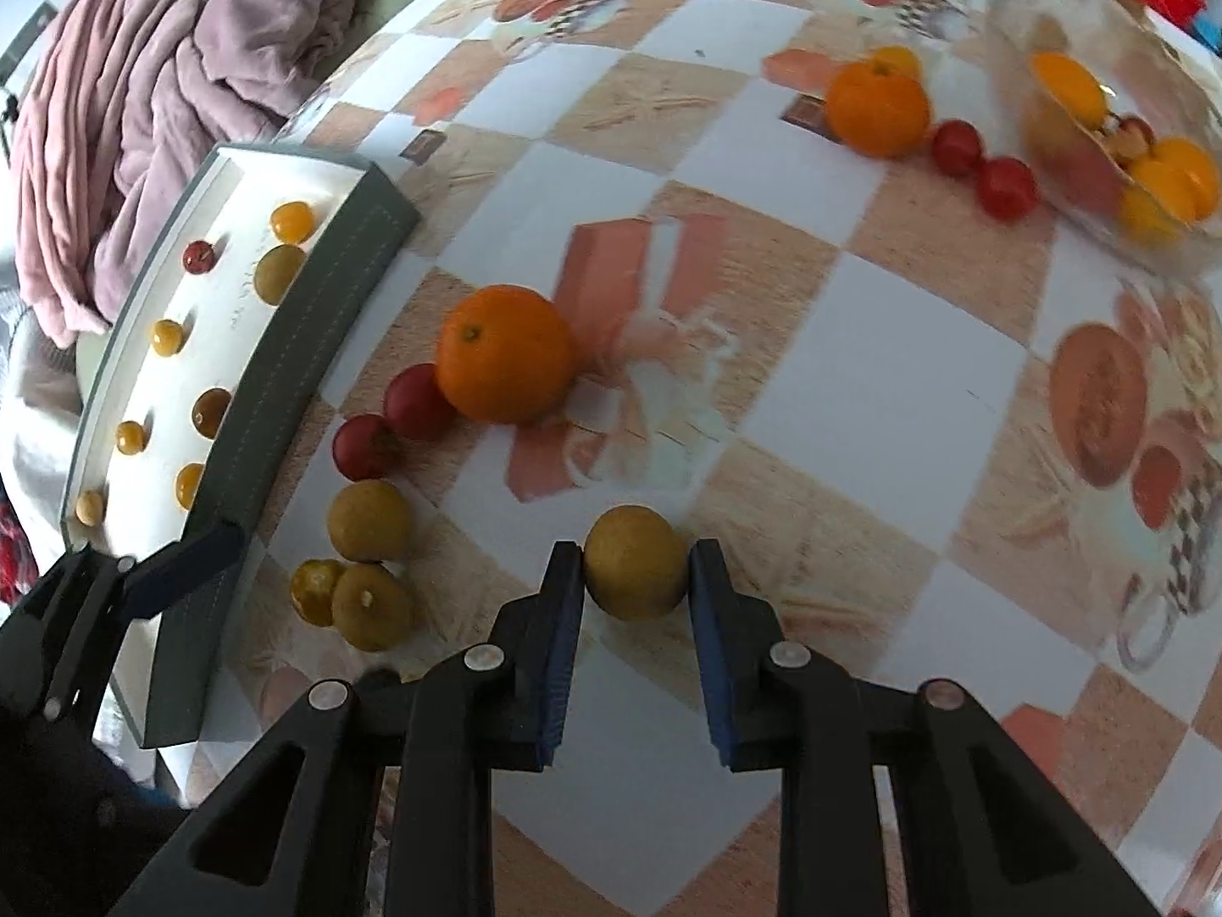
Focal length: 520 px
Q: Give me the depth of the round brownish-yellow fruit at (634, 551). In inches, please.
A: 4.4 inches.
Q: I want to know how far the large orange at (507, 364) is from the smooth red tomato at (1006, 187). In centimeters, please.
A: 15.8 centimeters.
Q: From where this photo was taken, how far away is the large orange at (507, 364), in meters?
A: 0.128 meters.
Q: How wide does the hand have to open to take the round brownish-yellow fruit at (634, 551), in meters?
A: 0.023 meters.
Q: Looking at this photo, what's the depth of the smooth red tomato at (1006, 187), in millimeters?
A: 117 millimeters.
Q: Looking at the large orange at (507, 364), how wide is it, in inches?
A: 1.5 inches.
